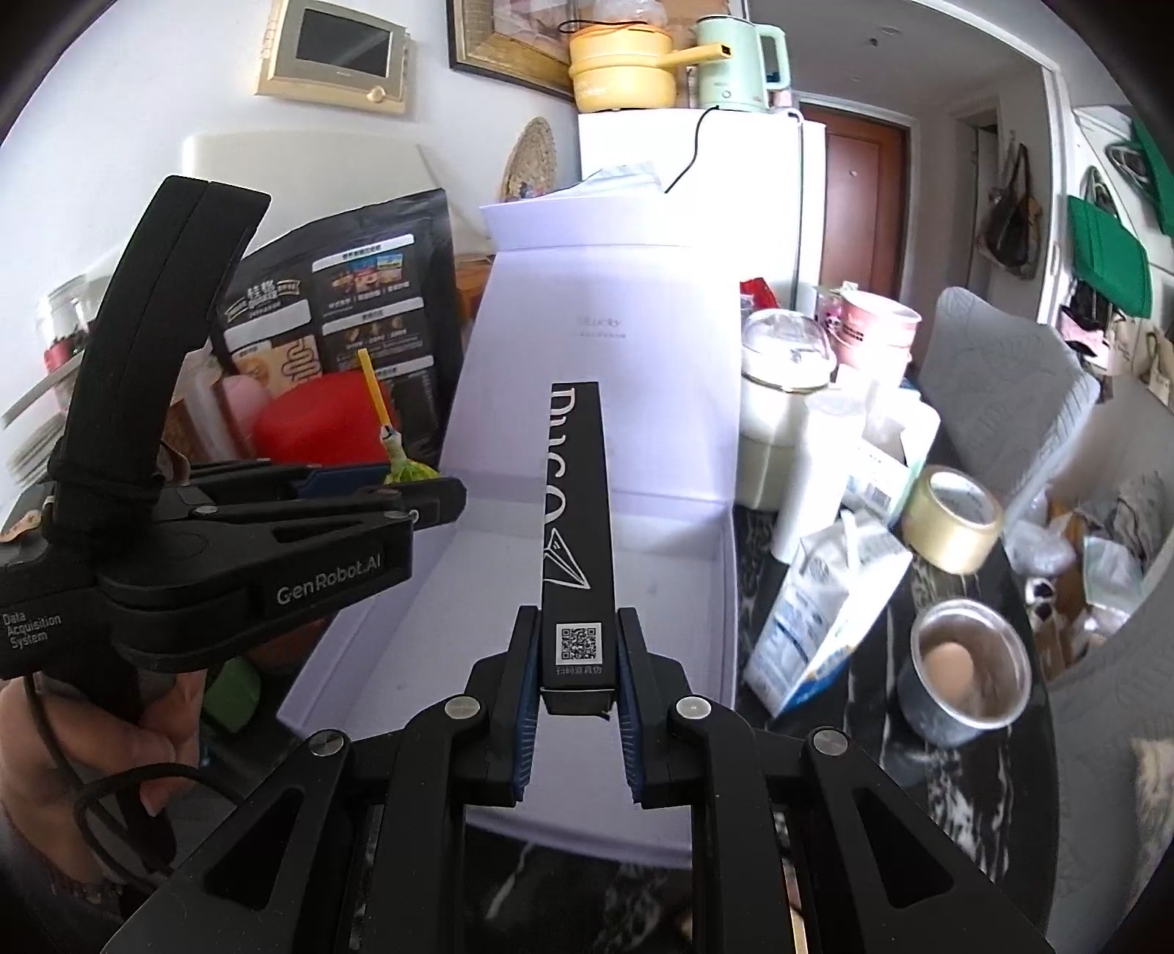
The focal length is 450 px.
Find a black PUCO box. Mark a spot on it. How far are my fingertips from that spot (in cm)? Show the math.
Where the fingertips would meet: pixel (580, 626), depth: about 12.9 cm
Black PUCO box: pixel (576, 544), depth: about 12.2 cm
Ahead = object depth - fingertip depth = 12.2 - 12.9 = -0.7 cm
Right of the fingertips: about -0.1 cm
Down from the fingertips: about -2.5 cm
Straight-line distance = sqrt(ahead^2 + right^2 + down^2) = sqrt((-0.7)^2 + (-0.1)^2 + (-2.5)^2) = 2.6 cm
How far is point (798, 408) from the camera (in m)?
0.30
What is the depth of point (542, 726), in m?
0.24
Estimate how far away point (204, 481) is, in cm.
11.6
